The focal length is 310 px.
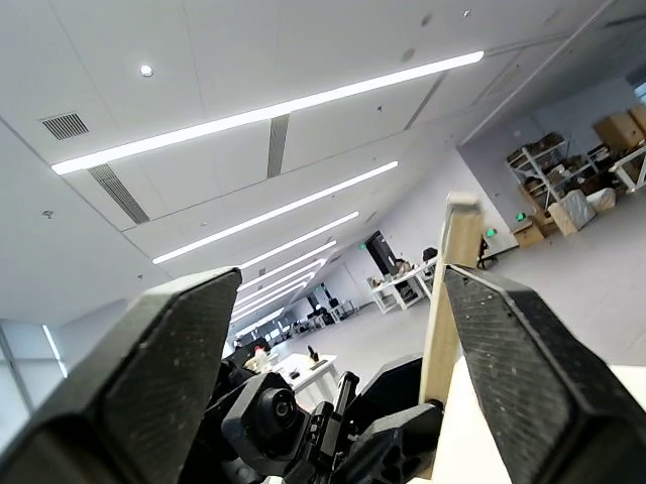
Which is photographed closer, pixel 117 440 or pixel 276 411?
pixel 117 440

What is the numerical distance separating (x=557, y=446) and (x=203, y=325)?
0.075 metres

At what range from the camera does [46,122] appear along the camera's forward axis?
1.639m

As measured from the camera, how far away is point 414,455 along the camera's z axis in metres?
0.151

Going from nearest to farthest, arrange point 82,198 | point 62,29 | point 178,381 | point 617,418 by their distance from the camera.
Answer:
point 617,418
point 178,381
point 62,29
point 82,198

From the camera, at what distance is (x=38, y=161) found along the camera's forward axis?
182.6 cm

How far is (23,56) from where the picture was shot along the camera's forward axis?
1.339m

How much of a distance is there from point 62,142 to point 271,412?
2362mm

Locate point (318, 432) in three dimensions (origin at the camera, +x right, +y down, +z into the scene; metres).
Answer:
(-0.010, 0.108, 0.189)

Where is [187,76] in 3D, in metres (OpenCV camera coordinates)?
(-0.856, -1.057, 1.789)

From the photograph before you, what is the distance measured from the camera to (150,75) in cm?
168.9

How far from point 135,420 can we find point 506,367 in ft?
0.238

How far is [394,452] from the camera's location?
150mm

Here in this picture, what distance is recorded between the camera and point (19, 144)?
5.522 ft

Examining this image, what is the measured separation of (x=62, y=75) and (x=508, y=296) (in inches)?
85.46

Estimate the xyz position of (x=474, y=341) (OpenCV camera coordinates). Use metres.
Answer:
(0.037, 0.022, 0.080)

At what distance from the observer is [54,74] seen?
146.5 centimetres

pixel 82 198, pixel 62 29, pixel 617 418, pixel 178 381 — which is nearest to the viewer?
pixel 617 418

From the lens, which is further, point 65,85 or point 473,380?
point 65,85

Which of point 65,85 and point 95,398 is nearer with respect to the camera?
point 95,398

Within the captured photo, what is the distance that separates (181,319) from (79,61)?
2.084 metres

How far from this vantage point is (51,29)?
4.282 ft
